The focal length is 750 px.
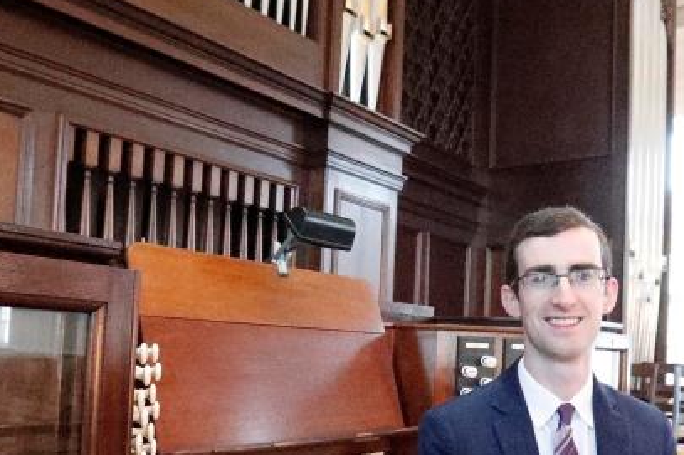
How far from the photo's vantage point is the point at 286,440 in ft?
6.59

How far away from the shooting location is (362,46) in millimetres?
3224

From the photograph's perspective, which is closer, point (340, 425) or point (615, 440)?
point (615, 440)

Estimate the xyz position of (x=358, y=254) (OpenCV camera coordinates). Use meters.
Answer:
(0.07, 0.12, 3.12)

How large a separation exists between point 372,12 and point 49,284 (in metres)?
2.42

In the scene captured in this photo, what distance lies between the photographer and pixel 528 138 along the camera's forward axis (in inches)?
185

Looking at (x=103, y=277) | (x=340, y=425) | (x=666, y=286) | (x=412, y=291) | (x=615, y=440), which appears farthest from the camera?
(x=666, y=286)

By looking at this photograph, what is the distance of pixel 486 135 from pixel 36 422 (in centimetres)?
400

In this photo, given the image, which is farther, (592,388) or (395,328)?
(395,328)

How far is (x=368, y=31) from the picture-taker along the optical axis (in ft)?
10.7

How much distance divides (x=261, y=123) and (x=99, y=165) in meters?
0.66

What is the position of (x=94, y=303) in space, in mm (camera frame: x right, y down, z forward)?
(-413, 128, 1224)

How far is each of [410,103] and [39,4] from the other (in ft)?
8.53

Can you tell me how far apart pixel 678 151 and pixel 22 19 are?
8.94 m

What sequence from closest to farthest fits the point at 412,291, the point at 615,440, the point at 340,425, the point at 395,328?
the point at 615,440 < the point at 340,425 < the point at 395,328 < the point at 412,291

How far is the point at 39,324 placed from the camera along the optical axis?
118 centimetres

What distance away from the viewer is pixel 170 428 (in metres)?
1.77

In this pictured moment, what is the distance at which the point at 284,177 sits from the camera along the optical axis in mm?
2890

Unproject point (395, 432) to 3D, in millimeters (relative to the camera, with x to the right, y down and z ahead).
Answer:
(173, 666, 2354)

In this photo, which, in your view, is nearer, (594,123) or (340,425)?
(340,425)

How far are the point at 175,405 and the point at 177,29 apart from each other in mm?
1206

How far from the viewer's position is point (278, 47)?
9.12 feet

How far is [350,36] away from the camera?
125 inches
